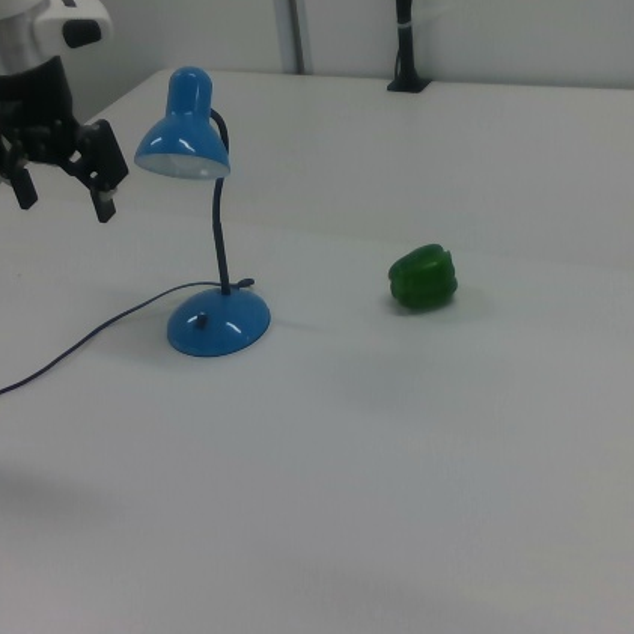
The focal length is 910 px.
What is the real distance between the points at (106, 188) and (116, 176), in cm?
2.2
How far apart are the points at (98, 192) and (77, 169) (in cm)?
3.1
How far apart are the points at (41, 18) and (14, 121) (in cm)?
9.6
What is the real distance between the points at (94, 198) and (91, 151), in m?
0.056
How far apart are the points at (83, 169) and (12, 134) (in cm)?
7.4
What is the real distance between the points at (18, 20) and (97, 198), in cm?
18.4
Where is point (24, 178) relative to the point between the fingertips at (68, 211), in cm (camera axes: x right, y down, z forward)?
-4.3, -3.3, -0.2
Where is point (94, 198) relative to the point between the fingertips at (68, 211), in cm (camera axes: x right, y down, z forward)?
3.5, -1.0, -4.3
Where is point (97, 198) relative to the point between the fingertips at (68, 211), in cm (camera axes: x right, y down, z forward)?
3.8, -1.0, -4.4
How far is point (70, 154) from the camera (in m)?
0.845
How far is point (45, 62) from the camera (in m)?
0.806
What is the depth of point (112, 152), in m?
0.838
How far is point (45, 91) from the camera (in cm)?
79.5
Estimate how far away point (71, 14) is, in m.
0.772
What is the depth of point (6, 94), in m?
0.784
